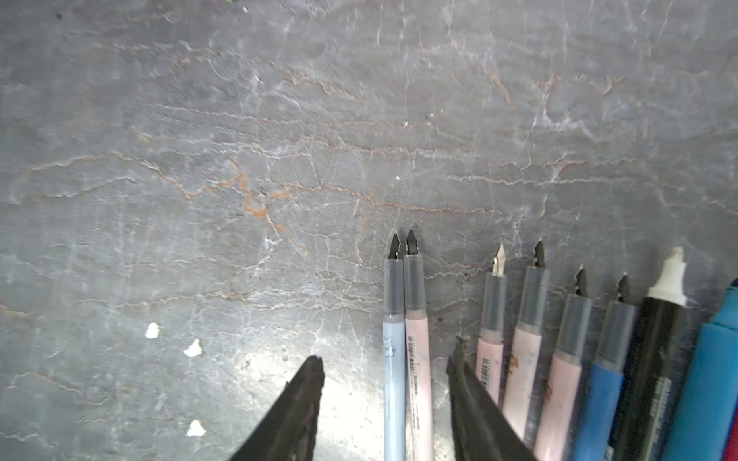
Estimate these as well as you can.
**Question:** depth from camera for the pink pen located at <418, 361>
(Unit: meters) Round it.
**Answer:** 0.14 m

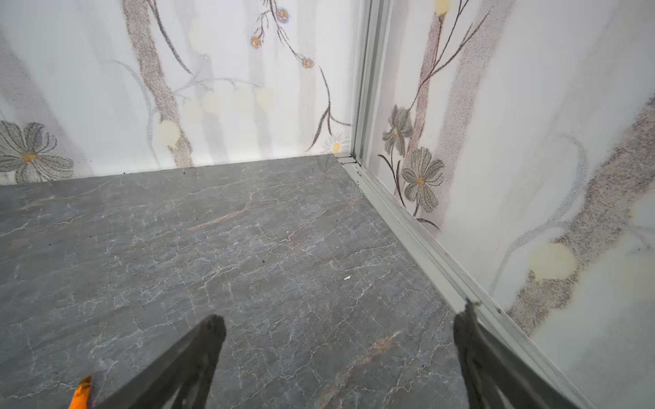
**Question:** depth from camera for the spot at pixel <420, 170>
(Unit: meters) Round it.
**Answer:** 0.40 m

